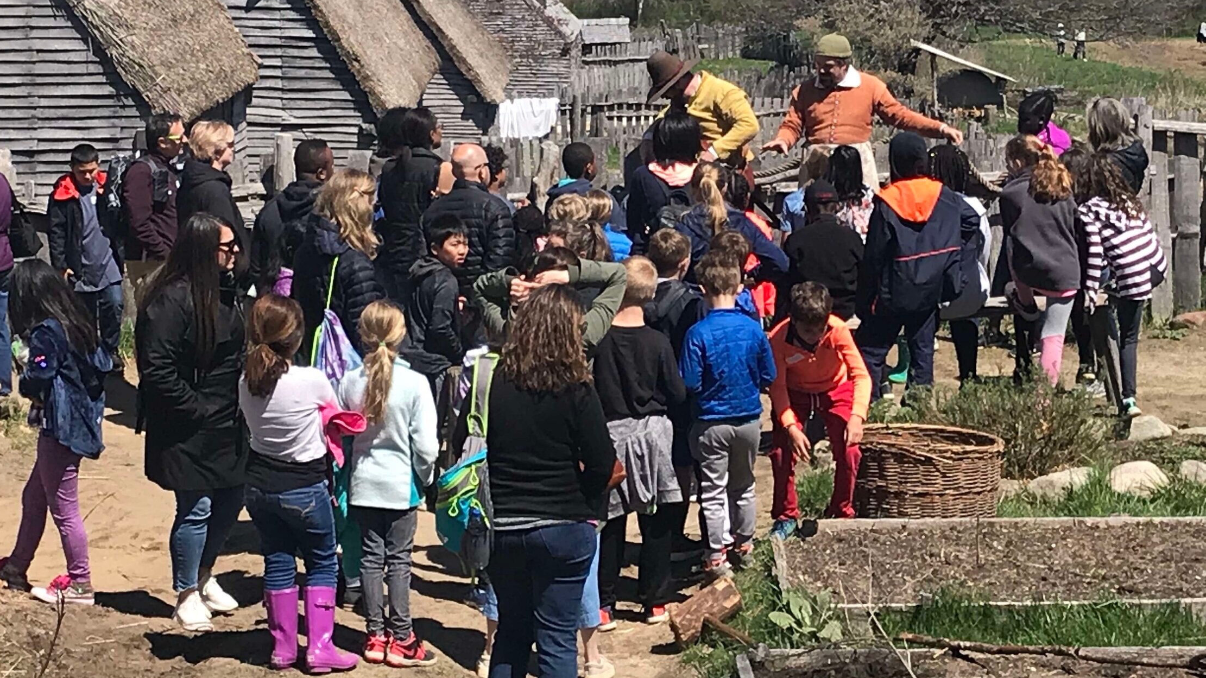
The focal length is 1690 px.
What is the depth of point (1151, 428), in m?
10.34
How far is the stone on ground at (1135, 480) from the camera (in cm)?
914.8
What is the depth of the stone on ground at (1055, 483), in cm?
918.0
